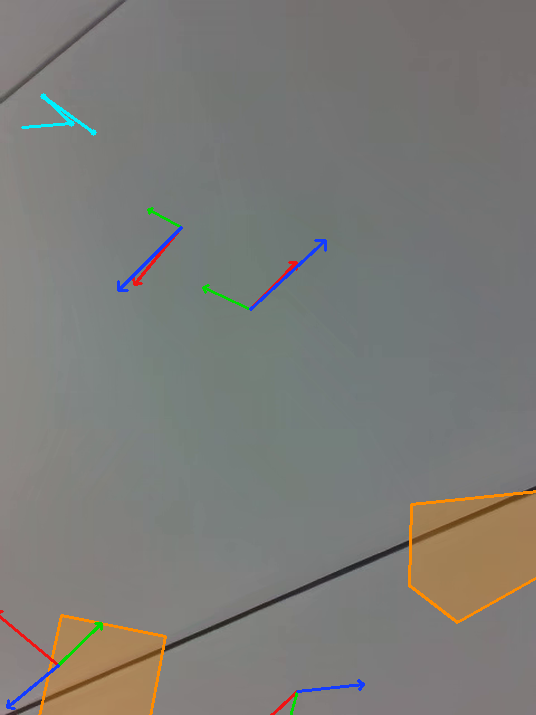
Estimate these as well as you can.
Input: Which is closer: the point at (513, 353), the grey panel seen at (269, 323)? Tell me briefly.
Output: That would be the point at (513, 353).
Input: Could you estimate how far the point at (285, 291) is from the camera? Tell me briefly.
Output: It's about 38.9 cm away.
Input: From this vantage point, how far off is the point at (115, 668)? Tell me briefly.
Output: 43.5 cm, roughly.
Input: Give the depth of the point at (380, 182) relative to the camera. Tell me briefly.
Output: 36.8 cm or so.
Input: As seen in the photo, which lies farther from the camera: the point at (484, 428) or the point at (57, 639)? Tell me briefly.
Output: It's the point at (57, 639).
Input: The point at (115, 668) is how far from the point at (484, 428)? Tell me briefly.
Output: My estimate is 27.8 cm.
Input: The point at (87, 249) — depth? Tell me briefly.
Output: Estimated at 44.4 cm.
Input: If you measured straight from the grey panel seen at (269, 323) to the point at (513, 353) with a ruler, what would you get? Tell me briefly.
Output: About 13.4 cm.
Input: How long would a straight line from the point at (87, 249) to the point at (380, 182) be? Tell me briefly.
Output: I'd say 19.6 cm.
